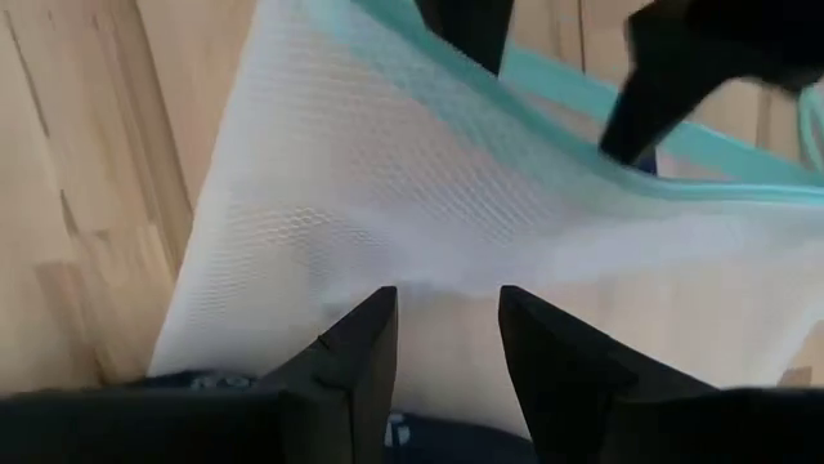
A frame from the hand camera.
**Measured only along the gripper's pointing direction, how far away from the fingertips is the backpack near (444, 303)? Roughly is fine.**
Around 104mm.

